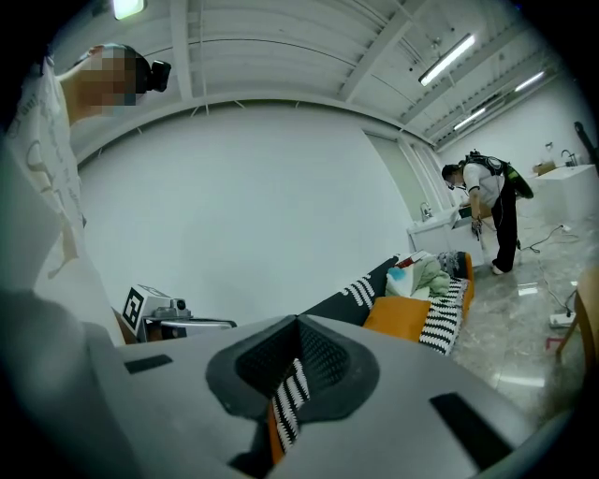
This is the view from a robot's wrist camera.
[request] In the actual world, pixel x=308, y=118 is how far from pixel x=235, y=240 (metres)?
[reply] 1.646 m
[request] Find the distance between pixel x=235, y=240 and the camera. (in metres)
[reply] 0.861 m
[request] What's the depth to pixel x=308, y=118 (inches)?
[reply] 54.2 in
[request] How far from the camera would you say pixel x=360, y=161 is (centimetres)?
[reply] 144.9 cm
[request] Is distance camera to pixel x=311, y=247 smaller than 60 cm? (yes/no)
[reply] no
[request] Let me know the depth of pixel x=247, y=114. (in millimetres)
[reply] 1132 mm
